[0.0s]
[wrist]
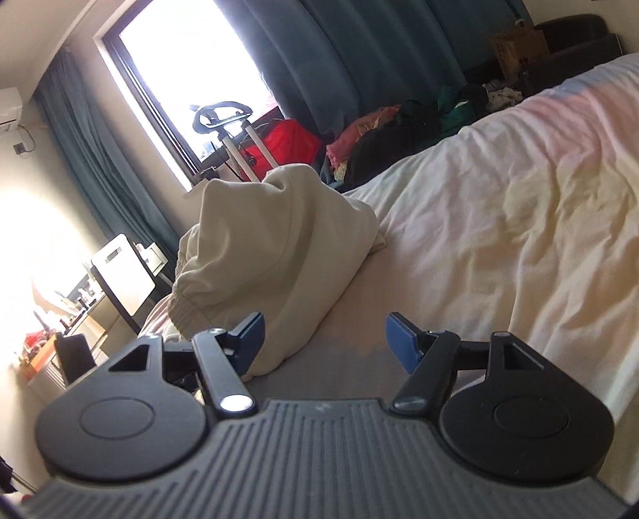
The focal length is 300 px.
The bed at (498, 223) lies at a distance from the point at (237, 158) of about ninety-seven centimetres.
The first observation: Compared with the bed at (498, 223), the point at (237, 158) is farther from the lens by seventy-six centimetres.
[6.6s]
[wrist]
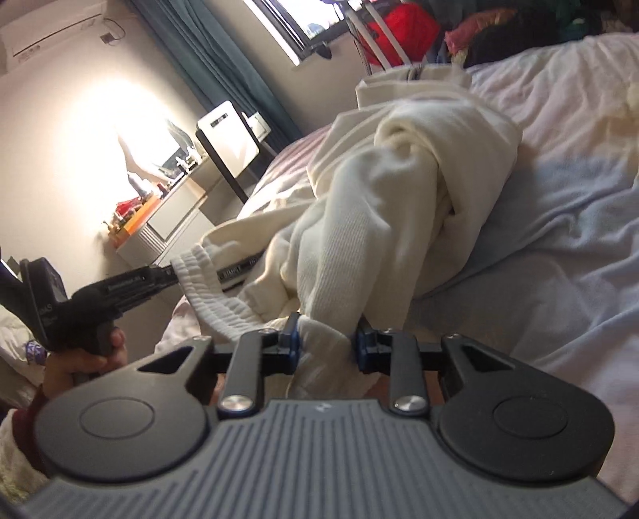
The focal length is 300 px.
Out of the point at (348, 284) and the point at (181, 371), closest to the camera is the point at (181, 371).
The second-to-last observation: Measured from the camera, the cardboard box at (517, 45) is ninety-two centimetres away.
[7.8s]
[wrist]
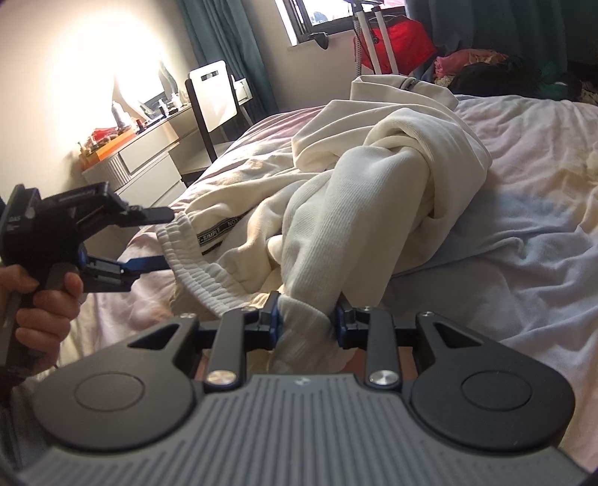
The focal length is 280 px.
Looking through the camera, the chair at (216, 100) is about one hundred thirty-five centimetres away.
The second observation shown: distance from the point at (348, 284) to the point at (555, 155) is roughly twenty-nine centimetres
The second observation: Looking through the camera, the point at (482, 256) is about twenty-two centimetres away.
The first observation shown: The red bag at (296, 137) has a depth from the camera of one hundred twenty centimetres.
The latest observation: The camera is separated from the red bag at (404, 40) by one hundred centimetres.
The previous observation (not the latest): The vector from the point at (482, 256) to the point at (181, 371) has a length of twenty-three centimetres.
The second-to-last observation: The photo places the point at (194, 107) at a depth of one hundred eighty-two centimetres.
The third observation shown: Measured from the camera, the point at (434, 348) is seven centimetres away.
